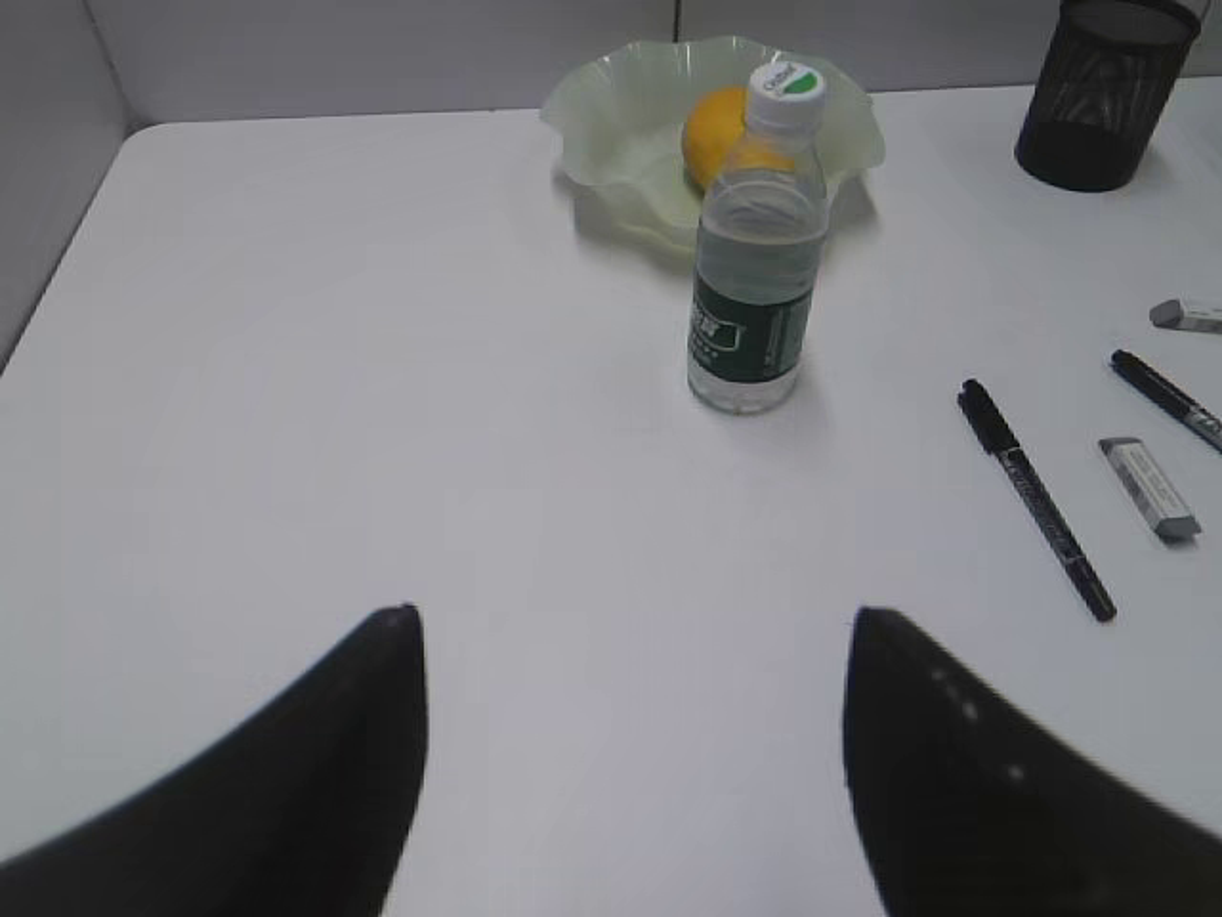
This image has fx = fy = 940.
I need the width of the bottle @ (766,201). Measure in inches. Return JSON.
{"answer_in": 2.0}

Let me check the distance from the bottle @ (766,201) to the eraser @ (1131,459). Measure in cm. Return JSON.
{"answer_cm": 22.3}

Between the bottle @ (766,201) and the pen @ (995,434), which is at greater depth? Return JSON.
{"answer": "pen"}

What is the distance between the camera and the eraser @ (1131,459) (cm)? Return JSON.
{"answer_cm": 45.2}

